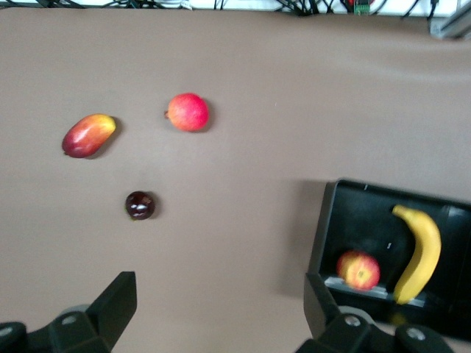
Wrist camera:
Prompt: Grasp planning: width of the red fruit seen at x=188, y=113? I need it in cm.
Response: 7.7 centimetres

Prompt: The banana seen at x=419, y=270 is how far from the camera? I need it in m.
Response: 0.549 metres

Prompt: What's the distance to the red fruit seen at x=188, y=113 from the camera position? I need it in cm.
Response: 53.5 centimetres

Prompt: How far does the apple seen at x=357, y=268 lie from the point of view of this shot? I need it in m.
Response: 0.529 metres

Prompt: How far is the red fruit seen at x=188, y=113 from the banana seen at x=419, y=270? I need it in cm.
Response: 53.8 centimetres

